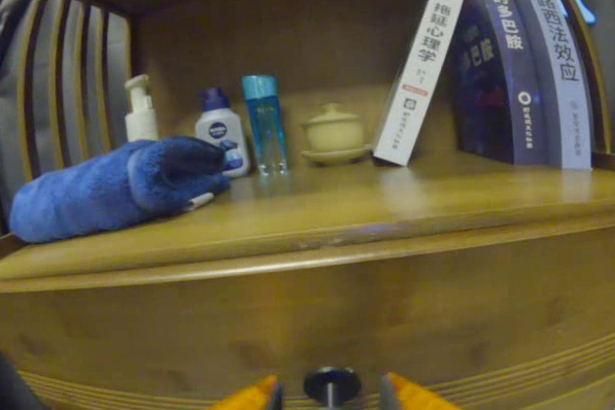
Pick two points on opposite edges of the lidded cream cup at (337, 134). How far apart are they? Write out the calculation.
Actual size: about 6.6 cm
Edge pixels: (305, 134), (364, 134)
Apparent size = 364 - 305 = 59 px
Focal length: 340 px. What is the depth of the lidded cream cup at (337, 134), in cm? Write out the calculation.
Depth = focal length * actual size / apparent size = 340 * 6.6 / 59 = 38.0 cm
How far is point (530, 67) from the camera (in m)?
0.22
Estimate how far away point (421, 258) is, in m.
0.13
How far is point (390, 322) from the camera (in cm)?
14.1
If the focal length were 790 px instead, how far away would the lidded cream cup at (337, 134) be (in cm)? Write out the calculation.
Depth = focal length * actual size / apparent size = 790 * 6.6 / 59 = 88.4 cm
